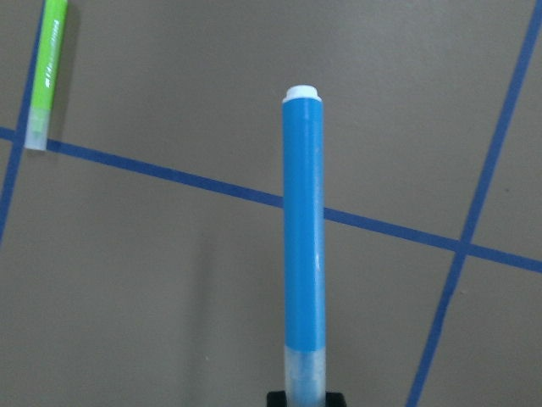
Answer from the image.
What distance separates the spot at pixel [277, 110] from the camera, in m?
0.329 m
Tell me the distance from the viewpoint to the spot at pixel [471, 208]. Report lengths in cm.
33.2 cm
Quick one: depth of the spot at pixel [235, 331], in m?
0.343 m
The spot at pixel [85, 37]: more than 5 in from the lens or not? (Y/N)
Y
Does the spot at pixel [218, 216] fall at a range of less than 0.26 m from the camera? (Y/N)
N
